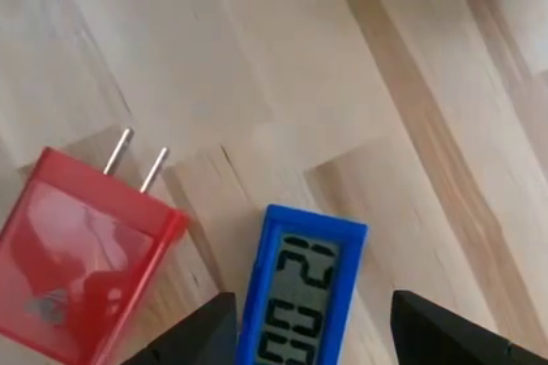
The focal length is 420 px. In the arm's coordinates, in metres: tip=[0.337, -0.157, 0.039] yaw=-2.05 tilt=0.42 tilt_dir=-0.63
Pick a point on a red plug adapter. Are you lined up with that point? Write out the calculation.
Red plug adapter: pixel (72, 266)
Going straight down, the gripper lands at: (310, 297)
Error right in the picture ≈ -0.067 m
Error up in the picture ≈ 0.010 m
Picture right, in the arm's axes = (cos(yaw), sin(yaw)) = (cos(-2.05), sin(-2.05)) = (-0.461, -0.887)
Picture up, in the arm's axes = (-sin(yaw), cos(yaw)) = (0.887, -0.461)
Move = error right × picture right + error up × picture up = -0.067 × (-0.461, -0.887) + 0.010 × (0.887, -0.461) = (0.040, 0.055) m
New position = tip + move = (0.337, -0.157) + (0.040, 0.055) = (0.377, -0.102) m
Length of the move = √(0.040² + 0.055²) = 0.068 m
Lined up (within 0.02 m)? 0.068 ≥ 0.02, so no
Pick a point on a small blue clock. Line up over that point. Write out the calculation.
Small blue clock: pixel (300, 303)
Going straight down, the gripper lands at: (310, 297)
Error right in the picture ≈ -0.003 m
Error up in the picture ≈ -0.001 m
Picture right, in the arm's axes = (cos(yaw), sin(yaw)) = (cos(-2.05), sin(-2.05)) = (-0.461, -0.887)
Picture up, in the arm's axes = (-sin(yaw), cos(yaw)) = (0.887, -0.461)
Move = error right × picture right + error up × picture up = -0.003 × (-0.461, -0.887) + (-0.001) × (0.887, -0.461) = (0.000, 0.003) m
New position = tip + move = (0.337, -0.157) + (0.000, 0.003) = (0.337, -0.154) m
Length of the move = √(0.000² + 0.003²) = 0.003 m
Lined up before moving (within 0.02 m)? 0.003 < 0.02, so yes
